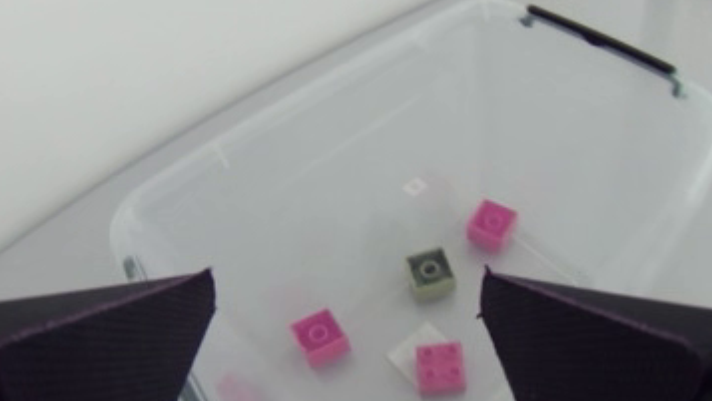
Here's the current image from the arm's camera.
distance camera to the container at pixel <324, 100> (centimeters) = 24.5
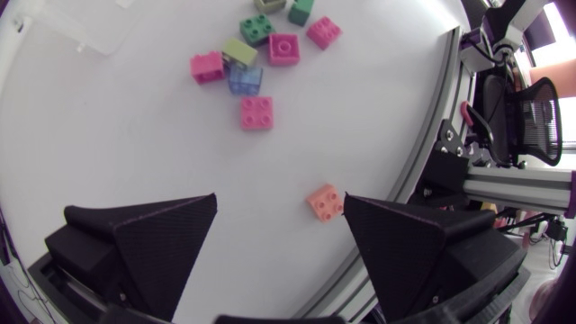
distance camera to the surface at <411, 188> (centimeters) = 21.0
